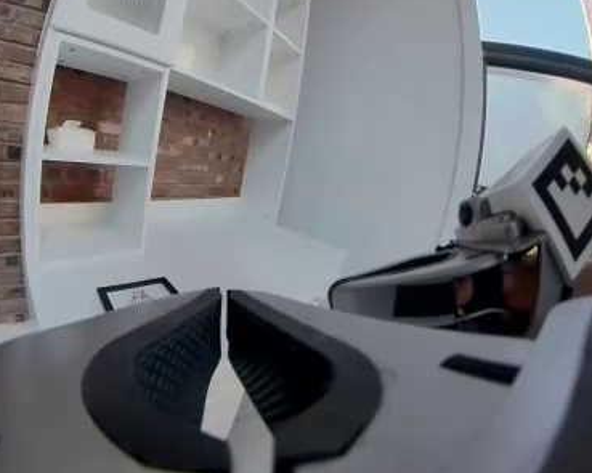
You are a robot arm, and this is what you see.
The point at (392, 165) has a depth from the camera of 111.4 cm.
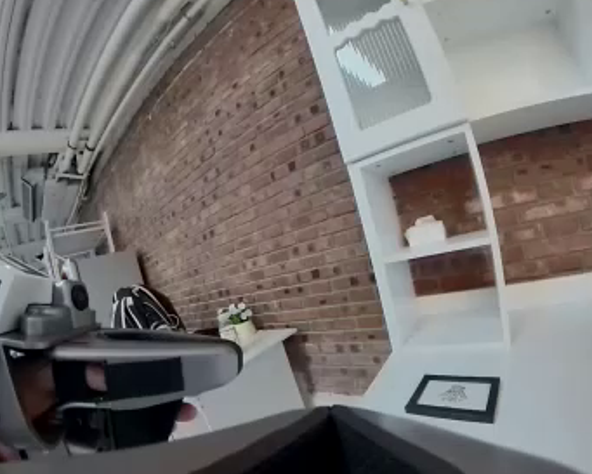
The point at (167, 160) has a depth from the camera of 173.7 cm.
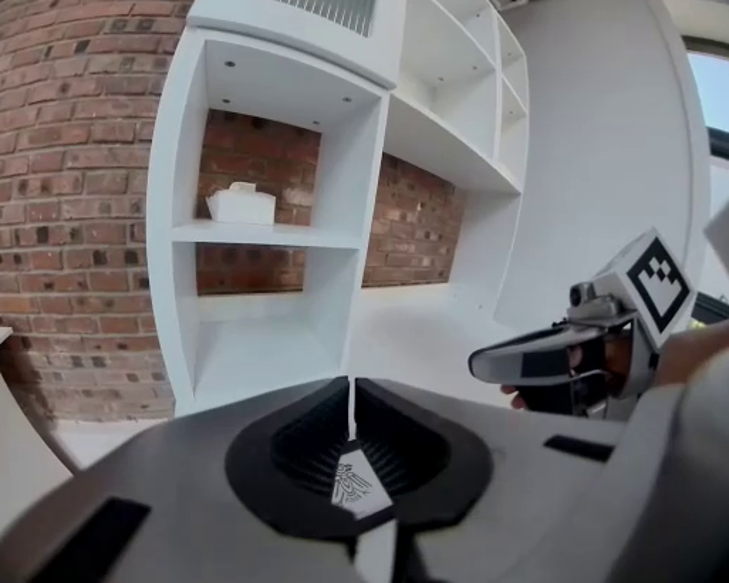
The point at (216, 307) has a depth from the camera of 43.5 cm.
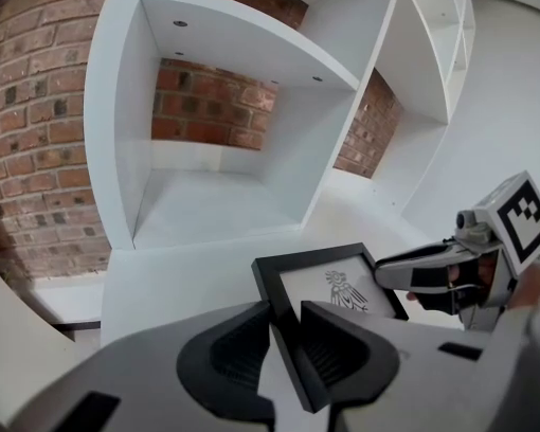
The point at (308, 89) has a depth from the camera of 24.4 cm.
